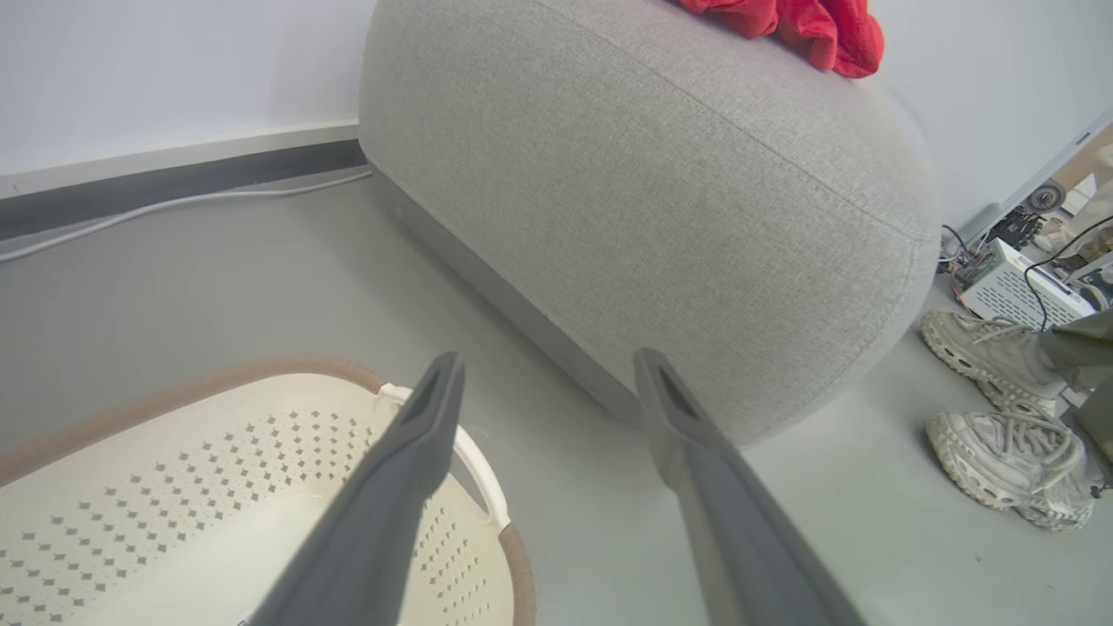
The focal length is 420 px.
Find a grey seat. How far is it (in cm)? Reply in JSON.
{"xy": [678, 190], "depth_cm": 28.9}
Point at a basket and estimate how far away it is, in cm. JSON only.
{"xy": [218, 487], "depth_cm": 27.5}
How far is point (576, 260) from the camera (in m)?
0.355
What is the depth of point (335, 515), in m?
0.065
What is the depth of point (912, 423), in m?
0.703
